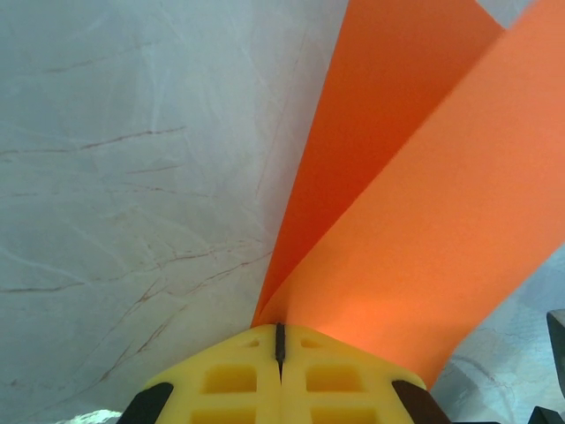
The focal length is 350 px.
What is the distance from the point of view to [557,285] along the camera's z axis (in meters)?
0.208

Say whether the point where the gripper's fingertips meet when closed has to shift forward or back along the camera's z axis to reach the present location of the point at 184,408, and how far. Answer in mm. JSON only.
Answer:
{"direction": "back", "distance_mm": 37}

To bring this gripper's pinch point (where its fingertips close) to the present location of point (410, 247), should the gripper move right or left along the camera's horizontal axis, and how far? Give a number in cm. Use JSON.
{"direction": "right", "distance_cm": 4.1}

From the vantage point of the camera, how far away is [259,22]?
6.4cm

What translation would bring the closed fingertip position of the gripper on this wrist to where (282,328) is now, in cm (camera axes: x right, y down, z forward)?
(0.0, -0.7, -0.8)

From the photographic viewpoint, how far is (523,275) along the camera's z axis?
170mm

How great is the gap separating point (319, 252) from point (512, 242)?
0.108 metres

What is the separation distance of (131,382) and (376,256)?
0.070m

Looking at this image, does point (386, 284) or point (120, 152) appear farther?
point (386, 284)

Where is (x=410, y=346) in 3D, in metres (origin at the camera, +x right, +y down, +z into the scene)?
(0.051, 0.051, 0.132)

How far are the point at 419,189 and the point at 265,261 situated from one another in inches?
2.04

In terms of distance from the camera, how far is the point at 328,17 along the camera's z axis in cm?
7.1

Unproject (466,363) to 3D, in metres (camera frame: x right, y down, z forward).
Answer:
(0.095, 0.076, 0.173)

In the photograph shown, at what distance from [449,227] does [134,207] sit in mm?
100

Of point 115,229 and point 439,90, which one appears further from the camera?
point 439,90

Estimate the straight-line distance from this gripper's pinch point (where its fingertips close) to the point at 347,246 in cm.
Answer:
3.2

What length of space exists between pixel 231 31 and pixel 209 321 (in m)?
0.061

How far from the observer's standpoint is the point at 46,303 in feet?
0.197

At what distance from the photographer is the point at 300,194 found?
81mm

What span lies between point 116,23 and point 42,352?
5.8cm

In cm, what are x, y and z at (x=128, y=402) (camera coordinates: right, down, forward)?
(-3.3, 4.2, 7.6)

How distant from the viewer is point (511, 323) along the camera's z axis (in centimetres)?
18.9

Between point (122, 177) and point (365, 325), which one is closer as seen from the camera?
point (122, 177)

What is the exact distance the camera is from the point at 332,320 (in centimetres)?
10.1

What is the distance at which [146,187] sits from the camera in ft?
0.206
